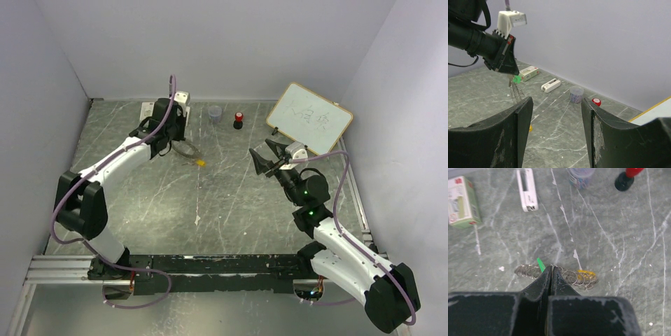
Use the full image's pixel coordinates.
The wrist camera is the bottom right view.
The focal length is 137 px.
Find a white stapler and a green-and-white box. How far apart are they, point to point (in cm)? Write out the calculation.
White stapler: at (527, 189), depth ≈ 31.9 cm
Green-and-white box: at (461, 201), depth ≈ 30.8 cm
Offset in the image plane ≈ 15.1 cm
Depth offset = 31.9 - 30.8 = 1.1 cm
Distance = sqrt(offset in the image plane^2 + depth offset^2) = sqrt(15.1^2 + 1.1^2) = 15.1 cm
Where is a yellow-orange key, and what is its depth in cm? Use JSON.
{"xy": [586, 273], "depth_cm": 31.1}
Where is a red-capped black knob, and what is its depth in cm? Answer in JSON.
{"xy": [628, 175], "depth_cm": 30.1}
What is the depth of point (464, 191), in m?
0.31
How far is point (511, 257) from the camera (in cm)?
32.6
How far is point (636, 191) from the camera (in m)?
0.34
